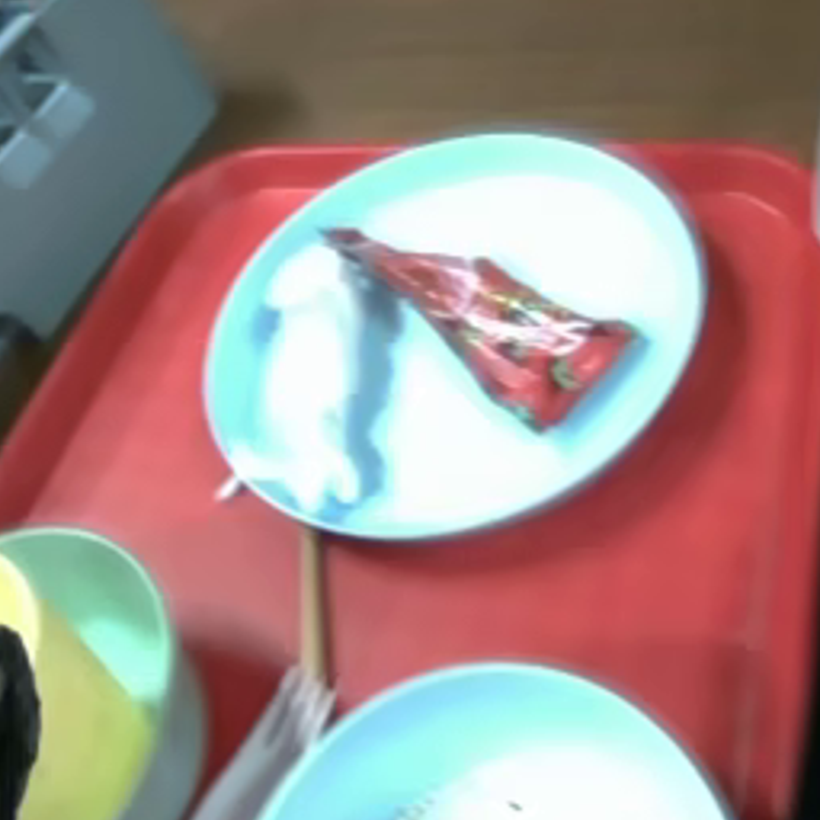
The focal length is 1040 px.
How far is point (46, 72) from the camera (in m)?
0.45
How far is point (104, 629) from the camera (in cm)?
32.2
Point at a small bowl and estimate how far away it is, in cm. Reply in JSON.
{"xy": [526, 770], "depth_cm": 27.7}
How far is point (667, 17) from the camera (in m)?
0.50
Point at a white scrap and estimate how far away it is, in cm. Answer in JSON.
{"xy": [318, 382], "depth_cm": 38.7}
